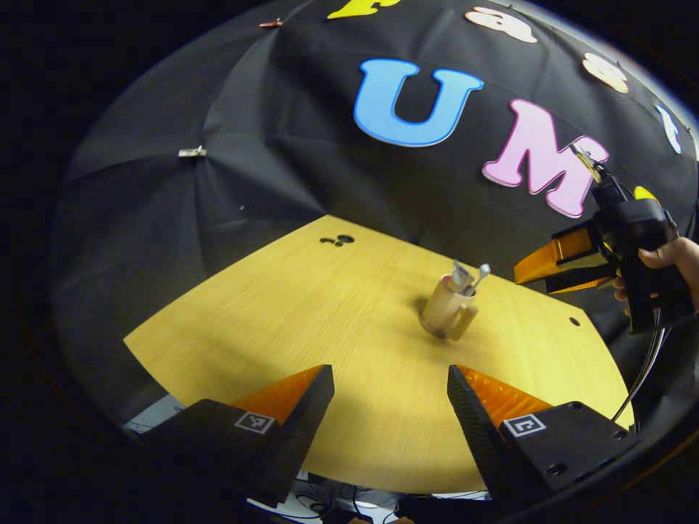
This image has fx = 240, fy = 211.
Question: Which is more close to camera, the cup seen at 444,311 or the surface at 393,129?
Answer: cup seen at 444,311

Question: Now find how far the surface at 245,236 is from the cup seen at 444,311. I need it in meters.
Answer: 0.676

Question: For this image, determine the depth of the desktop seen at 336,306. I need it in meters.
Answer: 0.434

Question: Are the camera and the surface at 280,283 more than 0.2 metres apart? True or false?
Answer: True.

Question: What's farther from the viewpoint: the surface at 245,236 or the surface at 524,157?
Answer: surface at 245,236

